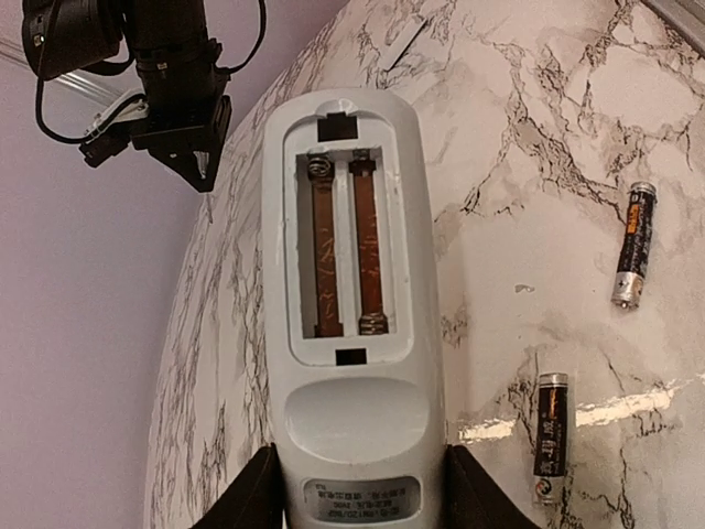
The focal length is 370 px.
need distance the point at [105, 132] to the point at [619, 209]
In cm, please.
Close to 34.2 cm.
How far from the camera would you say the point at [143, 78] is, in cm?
The camera is 21.0 cm from the point at [143, 78].
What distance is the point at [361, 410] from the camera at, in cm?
About 8.0 cm from the camera.
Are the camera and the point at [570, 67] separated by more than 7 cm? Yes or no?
Yes.
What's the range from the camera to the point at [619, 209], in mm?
109 mm.
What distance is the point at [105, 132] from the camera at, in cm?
Around 24.2 cm.
